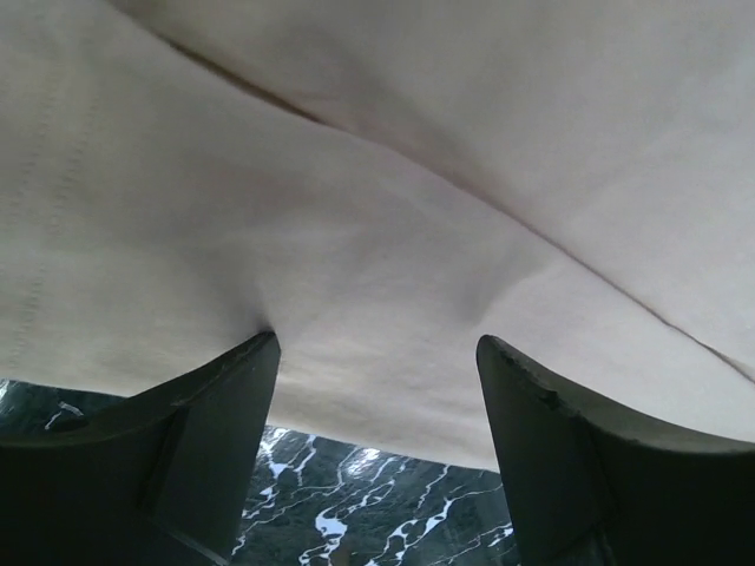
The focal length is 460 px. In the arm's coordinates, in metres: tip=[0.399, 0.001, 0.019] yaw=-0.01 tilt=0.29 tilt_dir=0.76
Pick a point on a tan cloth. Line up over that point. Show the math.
Tan cloth: at (523, 171)
Going straight down, the gripper lands at: (369, 331)
Error right in the image ≈ 0.043 m
Error up in the image ≈ 0.054 m
Image right, in the arm's axes = (cos(yaw), sin(yaw)) = (cos(-0.01), sin(-0.01)) = (1.000, -0.010)
Image up, in the arm's axes = (-sin(yaw), cos(yaw)) = (0.010, 1.000)
Move = error right * image right + error up * image up = 0.043 * (1.000, -0.010) + 0.054 * (0.010, 1.000) = (0.044, 0.054) m
Target = tip + move = (0.399, 0.001) + (0.044, 0.054) = (0.443, 0.055) m
Distance to move = sqrt(0.044^2 + 0.054^2) = 0.070 m
Lined up to begin with (within 0.02 m)? 0.070 >= 0.02, so no
